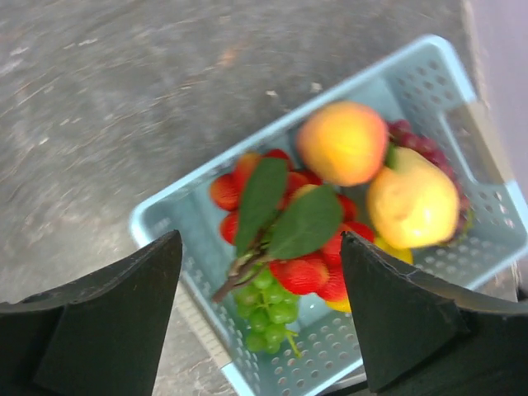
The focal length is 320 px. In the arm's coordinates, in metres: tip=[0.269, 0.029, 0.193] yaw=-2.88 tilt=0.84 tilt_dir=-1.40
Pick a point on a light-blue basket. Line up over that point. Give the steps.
Light-blue basket: pixel (421, 84)
Going straight down, the gripper lands at: (248, 216)
Error right in the image ≈ 0.165 m
Error up in the image ≈ 0.116 m
Image right, in the arm's axes = (cos(yaw), sin(yaw)) = (cos(-2.88), sin(-2.88)) = (-0.966, -0.259)
Image up, in the arm's axes = (-sin(yaw), cos(yaw)) = (0.259, -0.966)
Move = error right × image right + error up × image up = 0.165 × (-0.966, -0.259) + 0.116 × (0.259, -0.966) = (-0.129, -0.155) m
New position = tip + move = (0.269, 0.029) + (-0.129, -0.155) = (0.140, -0.126) m
Distance to move = √((-0.129)² + (-0.155)²) = 0.202 m
Already lined up (within 0.02 m)? 0.202 ≥ 0.02, so no
